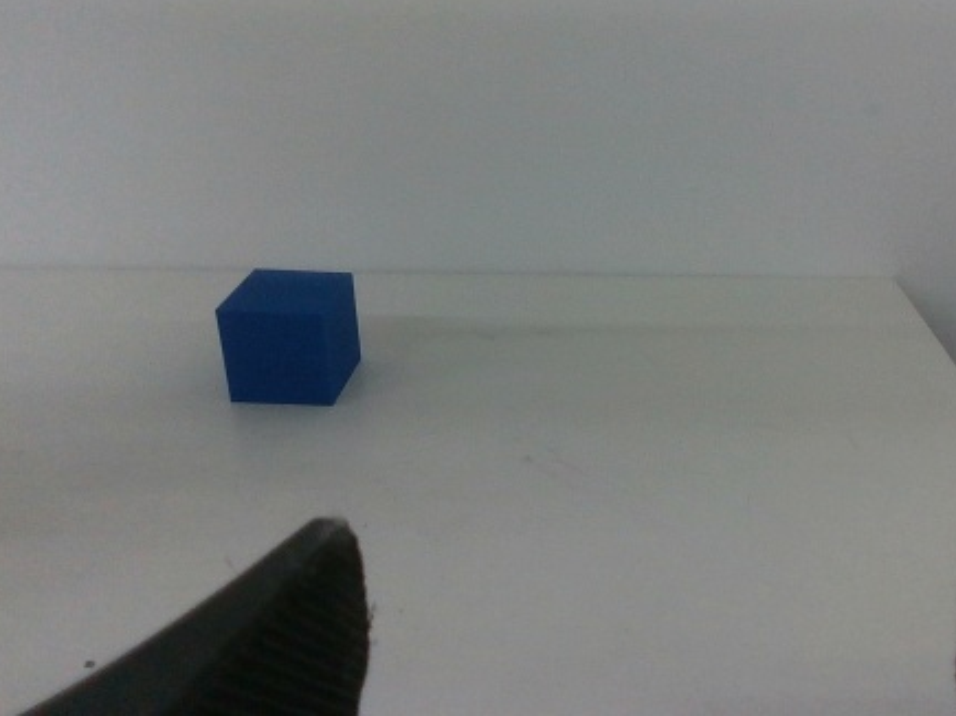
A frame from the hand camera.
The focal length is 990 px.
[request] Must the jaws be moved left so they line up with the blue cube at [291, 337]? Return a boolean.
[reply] true
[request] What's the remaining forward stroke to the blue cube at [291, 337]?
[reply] 0.347 meters
